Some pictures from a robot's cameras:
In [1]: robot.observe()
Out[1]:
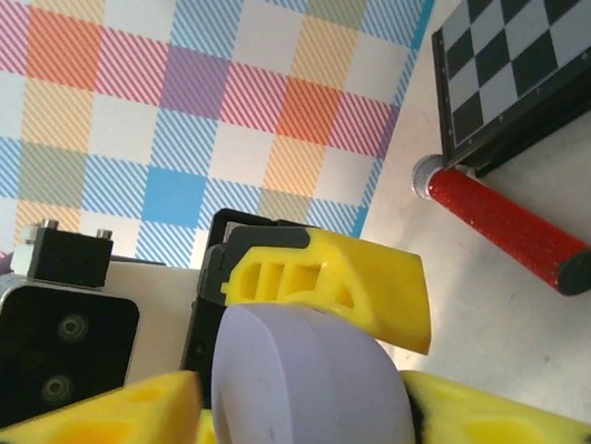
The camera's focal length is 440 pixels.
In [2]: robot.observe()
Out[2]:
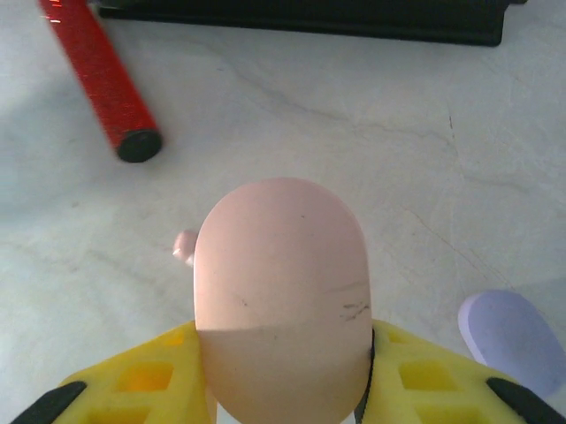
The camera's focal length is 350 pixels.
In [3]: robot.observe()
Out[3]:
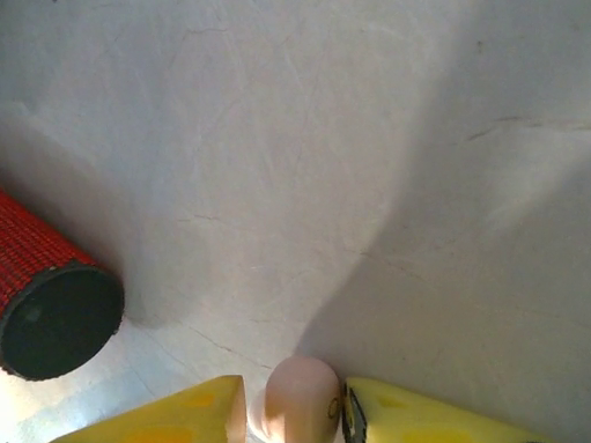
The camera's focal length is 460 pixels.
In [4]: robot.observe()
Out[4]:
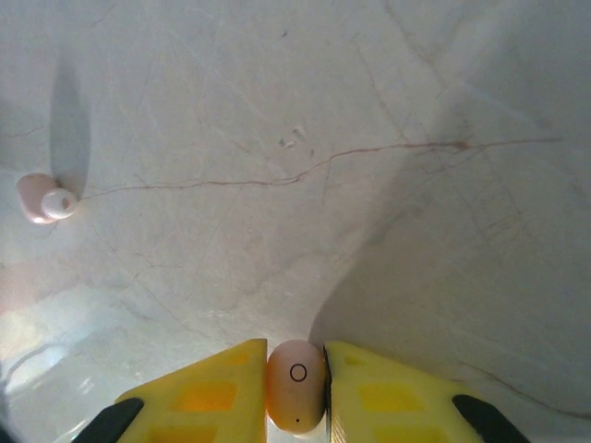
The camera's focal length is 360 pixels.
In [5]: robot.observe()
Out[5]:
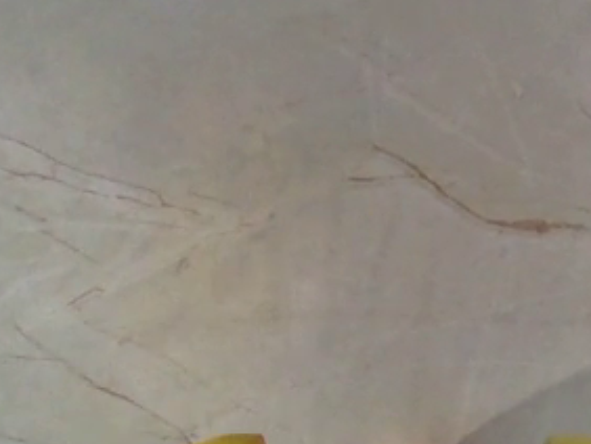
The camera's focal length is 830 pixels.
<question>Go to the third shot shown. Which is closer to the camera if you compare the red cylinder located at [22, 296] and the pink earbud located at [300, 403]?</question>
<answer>The pink earbud sits closer.</answer>
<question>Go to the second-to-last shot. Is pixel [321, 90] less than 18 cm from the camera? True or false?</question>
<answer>true</answer>
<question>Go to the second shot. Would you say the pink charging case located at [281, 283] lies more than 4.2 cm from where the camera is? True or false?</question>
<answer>true</answer>
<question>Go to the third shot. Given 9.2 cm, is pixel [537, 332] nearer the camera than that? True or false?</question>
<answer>true</answer>
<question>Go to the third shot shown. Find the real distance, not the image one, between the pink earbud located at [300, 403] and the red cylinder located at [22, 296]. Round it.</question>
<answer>Close to 8 cm.</answer>
